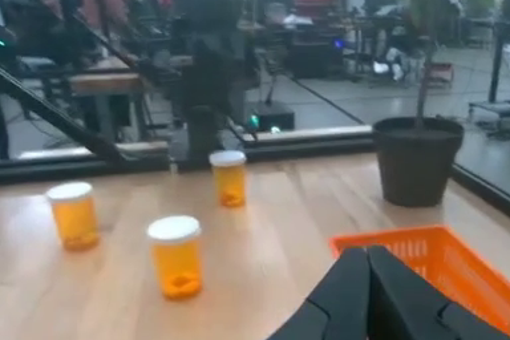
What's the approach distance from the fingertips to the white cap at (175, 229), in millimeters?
251 mm.
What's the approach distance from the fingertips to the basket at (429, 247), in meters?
0.260 m.
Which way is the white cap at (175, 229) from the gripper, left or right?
Left.
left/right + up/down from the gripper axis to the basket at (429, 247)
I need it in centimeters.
Right 9.1 cm, then down 12.5 cm.
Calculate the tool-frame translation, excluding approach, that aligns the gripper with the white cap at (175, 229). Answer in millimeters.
Left 137 mm, then down 102 mm.
